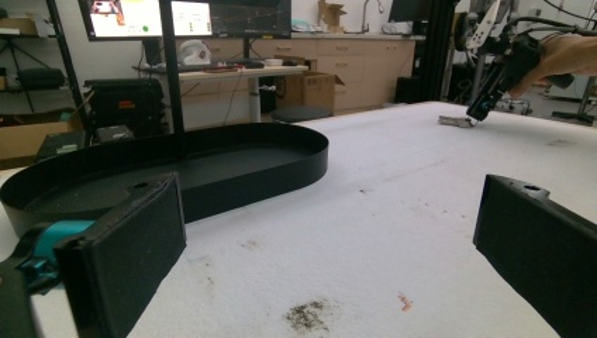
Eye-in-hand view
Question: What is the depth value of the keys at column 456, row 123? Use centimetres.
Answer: 52.8 cm

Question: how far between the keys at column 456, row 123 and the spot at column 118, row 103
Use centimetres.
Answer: 245.4 cm

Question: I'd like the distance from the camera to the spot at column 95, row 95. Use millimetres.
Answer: 2238 mm

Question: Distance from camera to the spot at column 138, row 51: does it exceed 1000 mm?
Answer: yes

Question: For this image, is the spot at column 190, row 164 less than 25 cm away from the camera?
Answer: no

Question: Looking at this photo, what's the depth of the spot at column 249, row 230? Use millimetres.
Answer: 236 mm

